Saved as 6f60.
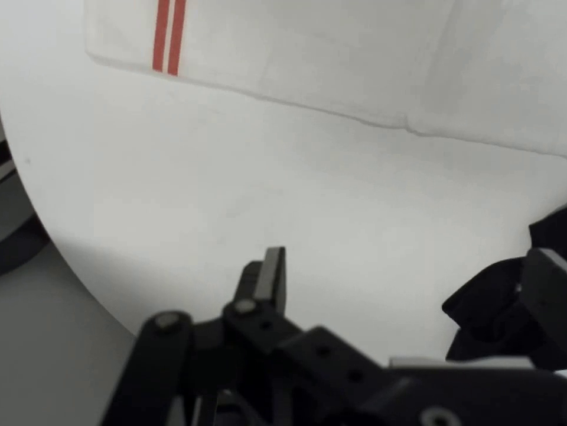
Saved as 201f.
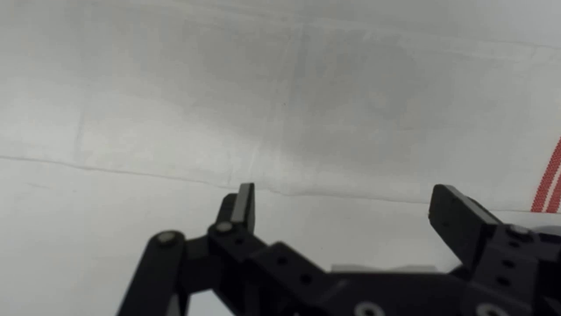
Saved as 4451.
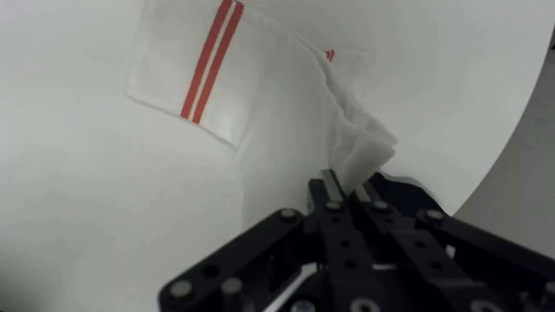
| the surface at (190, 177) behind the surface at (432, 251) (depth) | 0.339 m |
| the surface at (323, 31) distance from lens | 0.360 m |
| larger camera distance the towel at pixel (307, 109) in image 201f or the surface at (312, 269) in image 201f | the towel at pixel (307, 109) in image 201f |
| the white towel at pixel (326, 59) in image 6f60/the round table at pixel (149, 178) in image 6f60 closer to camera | the white towel |
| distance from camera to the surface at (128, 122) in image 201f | 0.264 m |
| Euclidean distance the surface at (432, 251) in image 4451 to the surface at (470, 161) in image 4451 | 0.471 m |
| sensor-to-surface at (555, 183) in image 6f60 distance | 0.485 m |
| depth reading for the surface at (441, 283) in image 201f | 0.093 m |
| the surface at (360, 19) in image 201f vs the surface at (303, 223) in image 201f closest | the surface at (360, 19) in image 201f |
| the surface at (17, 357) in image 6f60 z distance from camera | 0.471 m |
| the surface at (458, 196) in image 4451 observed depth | 0.531 m |
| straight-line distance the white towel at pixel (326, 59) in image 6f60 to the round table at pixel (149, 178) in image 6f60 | 0.239 m |
